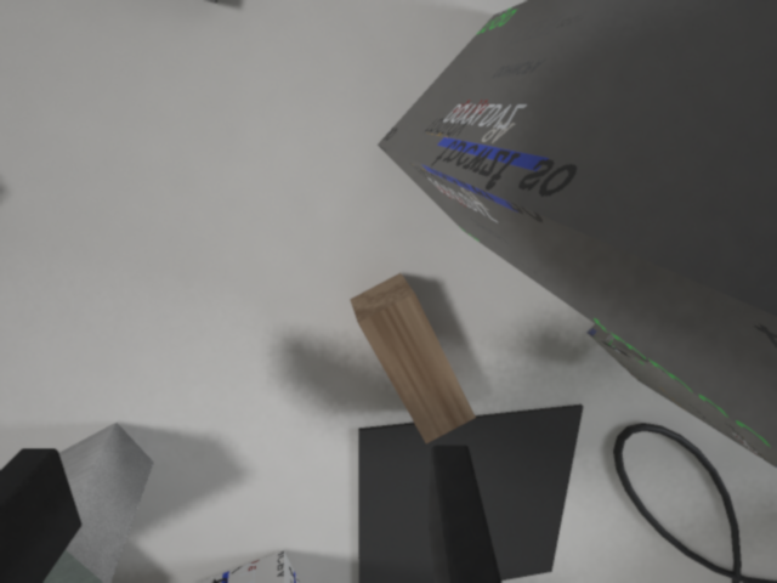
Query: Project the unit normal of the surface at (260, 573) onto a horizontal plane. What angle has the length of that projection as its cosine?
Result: About 0°.
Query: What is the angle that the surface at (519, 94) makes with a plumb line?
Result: About 0°.
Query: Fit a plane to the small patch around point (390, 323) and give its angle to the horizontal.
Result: About 0°.
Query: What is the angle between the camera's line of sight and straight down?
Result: About 24°.
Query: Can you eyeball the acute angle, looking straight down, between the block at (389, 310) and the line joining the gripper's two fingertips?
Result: About 64°.
